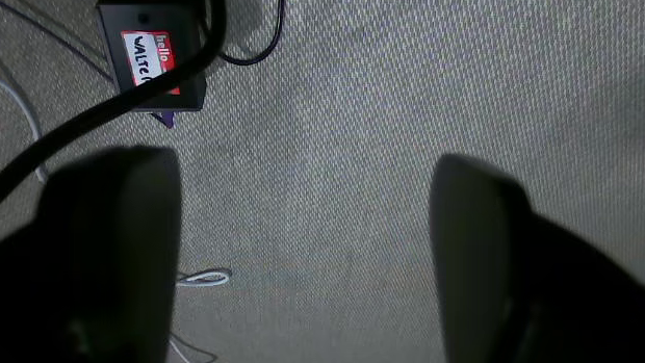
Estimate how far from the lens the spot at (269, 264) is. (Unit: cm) 90.9 centimetres.
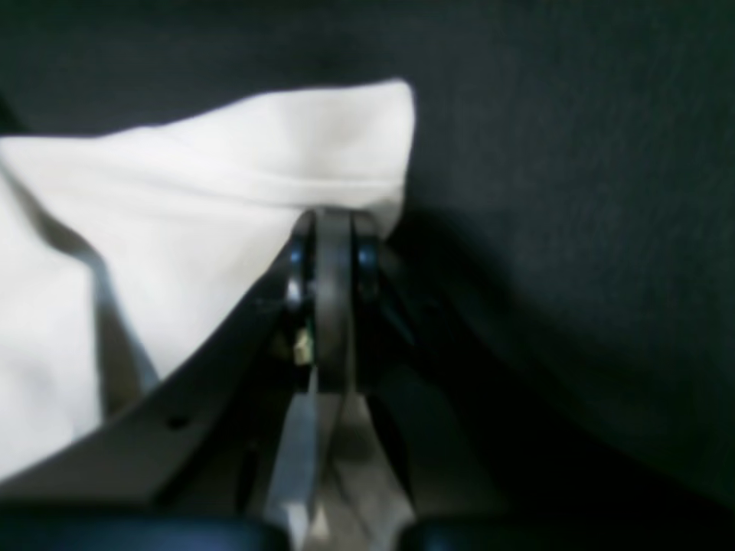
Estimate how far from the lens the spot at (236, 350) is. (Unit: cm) 7.1 centimetres.
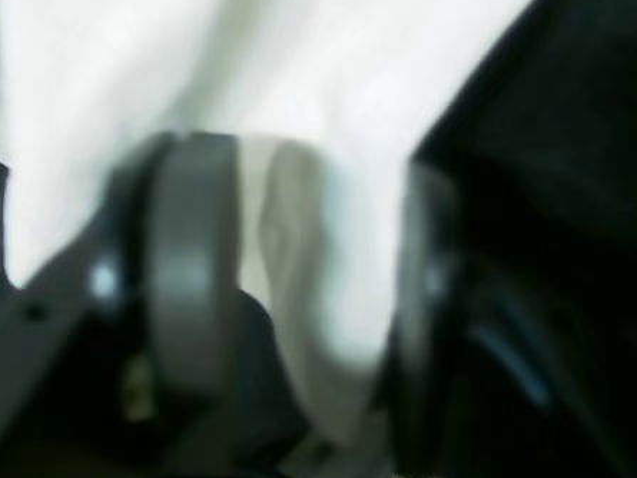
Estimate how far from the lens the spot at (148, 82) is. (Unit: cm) 11.7 centimetres.
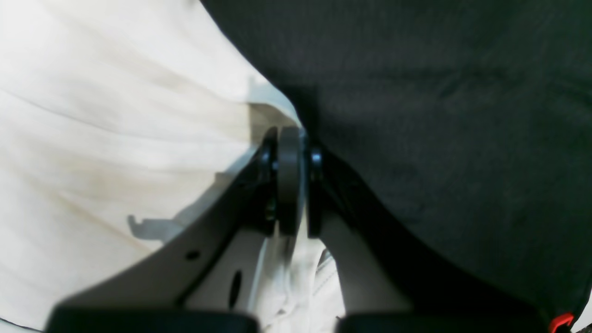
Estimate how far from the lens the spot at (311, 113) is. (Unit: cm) 14.4 centimetres.
